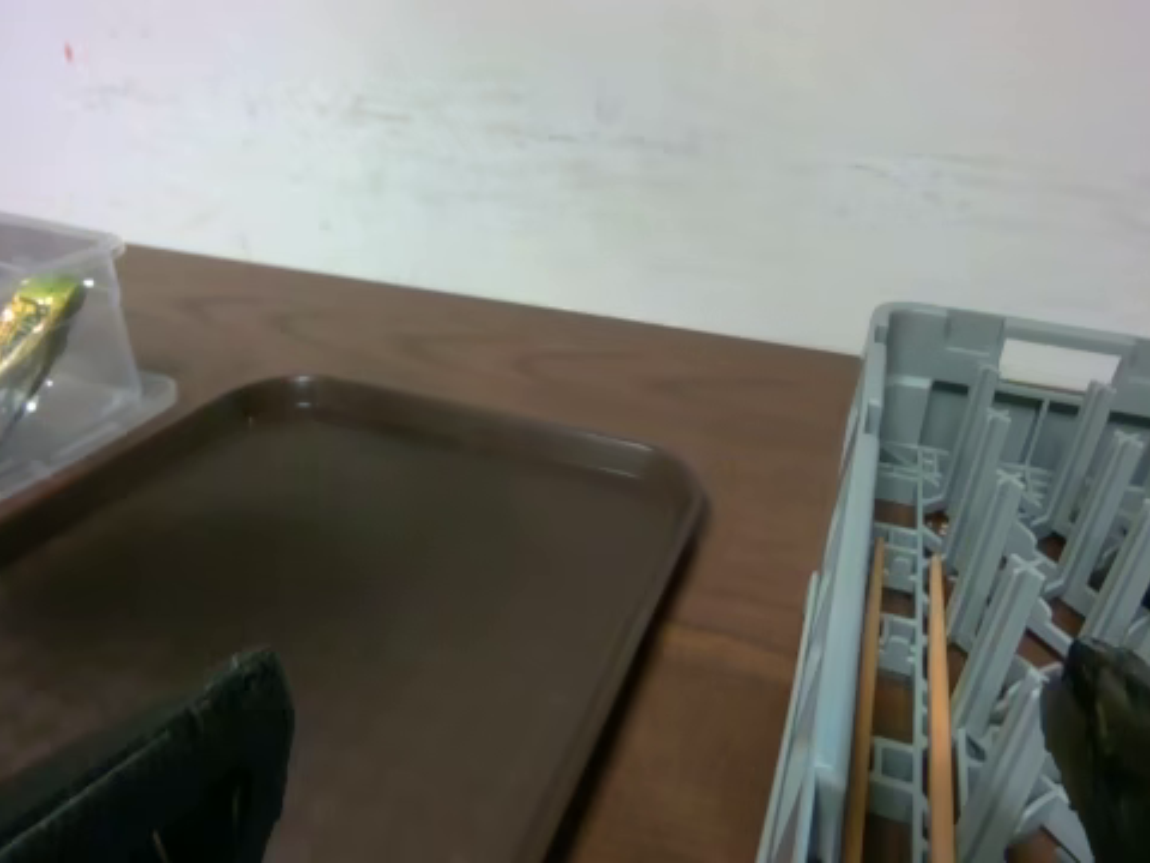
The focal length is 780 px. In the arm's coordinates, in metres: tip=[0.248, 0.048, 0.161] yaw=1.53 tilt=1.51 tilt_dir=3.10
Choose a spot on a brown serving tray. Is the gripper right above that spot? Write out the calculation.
Brown serving tray: pixel (410, 538)
Where the gripper would land: below the picture
Error right in the picture ≈ -0.118 m
Error up in the picture ≈ 0.242 m
Picture right, in the arm's axes = (cos(yaw), sin(yaw)) = (cos(1.53), sin(1.53)) = (0.041, 0.999)
Picture up, in the arm's axes = (-sin(yaw), cos(yaw)) = (-0.999, 0.041)
Move = error right * picture right + error up * picture up = -0.118 * (0.041, 0.999) + 0.242 * (-0.999, 0.041) = (-0.247, -0.108) m
Target = tip + move = (0.248, 0.048) + (-0.247, -0.108) = (0.001, -0.060) m
Distance to move = sqrt((-0.247)^2 + (-0.108)^2) = 0.270 m
Lined up (within 0.02 m)? 0.270 >= 0.02, so no
